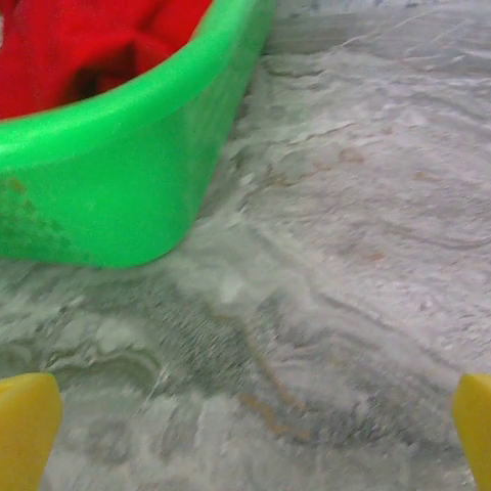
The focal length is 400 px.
The cloth located at column 68, row 51 lies roughly 0.134 m from the fingertips.
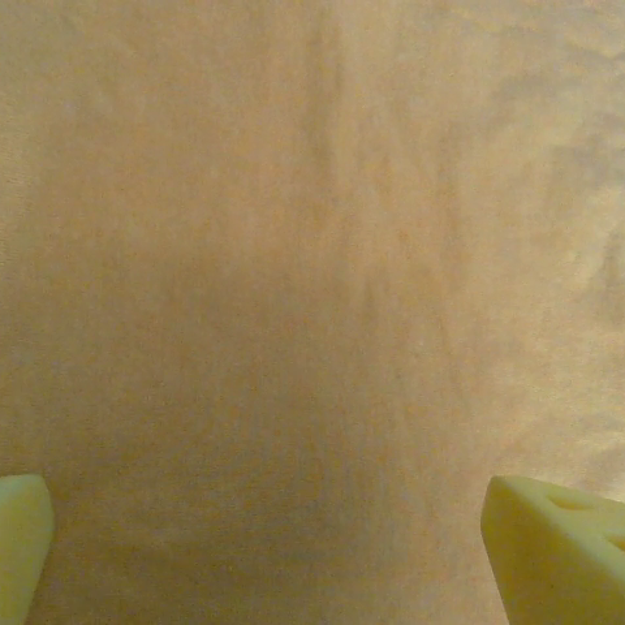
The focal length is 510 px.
The cloth located at column 267, row 274 lies roughly 0.053 m from the fingertips.
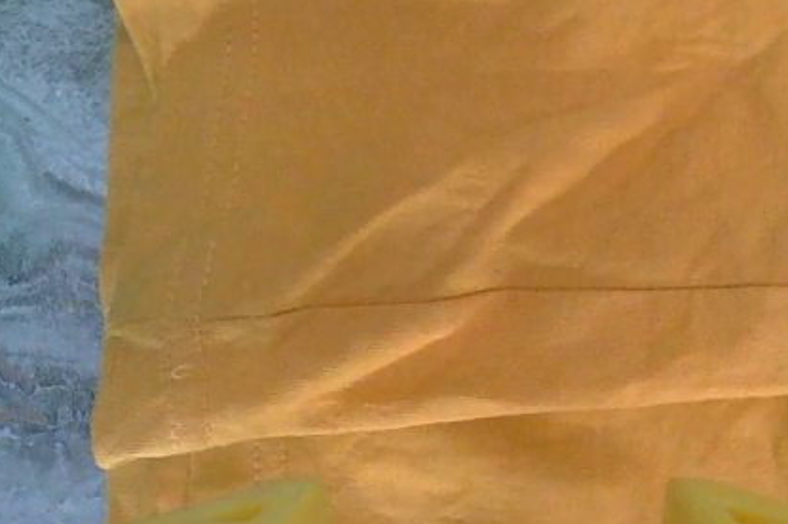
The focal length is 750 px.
The orange cloth located at column 578, row 158 lies roughly 0.093 m from the fingertips.
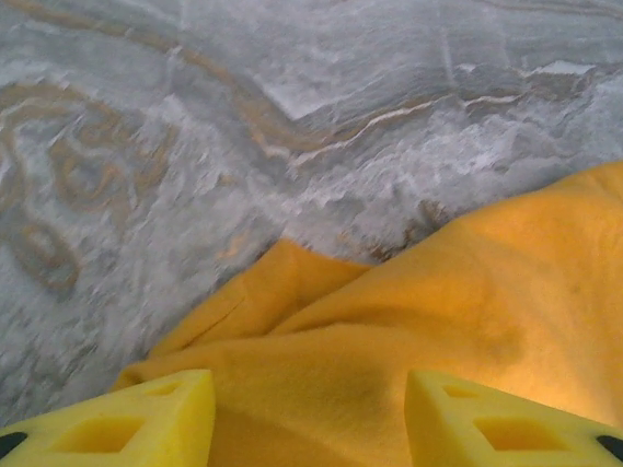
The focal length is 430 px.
The cloth located at column 522, row 300 lies roughly 0.084 m from the fingertips.
